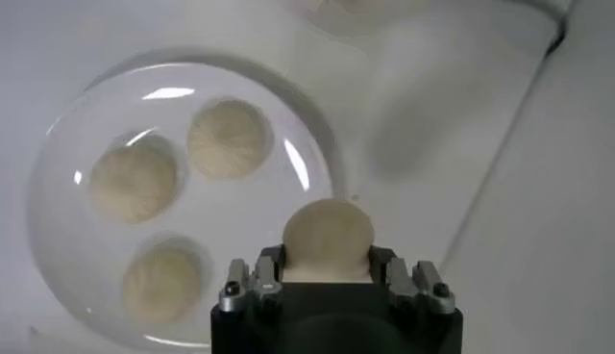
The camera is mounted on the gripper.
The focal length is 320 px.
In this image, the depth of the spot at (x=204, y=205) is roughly 39.2 cm.
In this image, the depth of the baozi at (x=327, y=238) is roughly 22.6 cm.
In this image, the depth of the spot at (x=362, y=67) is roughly 40.3 cm.
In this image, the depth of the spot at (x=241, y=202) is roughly 39.8 cm.
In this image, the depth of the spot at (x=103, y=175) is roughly 36.6 cm.
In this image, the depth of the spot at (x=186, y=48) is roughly 36.6 cm.
